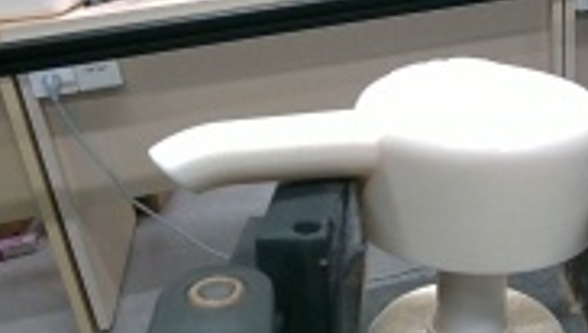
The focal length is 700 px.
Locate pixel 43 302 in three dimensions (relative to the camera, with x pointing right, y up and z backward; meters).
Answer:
(-0.625, -0.343, -1.935)

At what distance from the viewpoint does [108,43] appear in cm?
98.6

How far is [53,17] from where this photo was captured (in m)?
1.422

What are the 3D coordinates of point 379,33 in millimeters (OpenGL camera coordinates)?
(191, 290, -1509)

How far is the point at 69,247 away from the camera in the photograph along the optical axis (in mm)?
1645

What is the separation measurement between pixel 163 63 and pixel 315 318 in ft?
4.820

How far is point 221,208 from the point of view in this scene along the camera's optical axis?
7.412 feet

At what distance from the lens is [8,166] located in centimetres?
156.4

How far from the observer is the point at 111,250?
1866 millimetres

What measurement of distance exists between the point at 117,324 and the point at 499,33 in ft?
3.725

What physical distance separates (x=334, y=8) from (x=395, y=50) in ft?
1.827

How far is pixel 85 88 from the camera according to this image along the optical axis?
1.513 meters

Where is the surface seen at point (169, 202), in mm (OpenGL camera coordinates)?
(-382, -110, -2338)

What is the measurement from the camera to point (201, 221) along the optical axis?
220.3 centimetres

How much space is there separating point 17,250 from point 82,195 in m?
0.689

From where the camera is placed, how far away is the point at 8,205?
1.602m
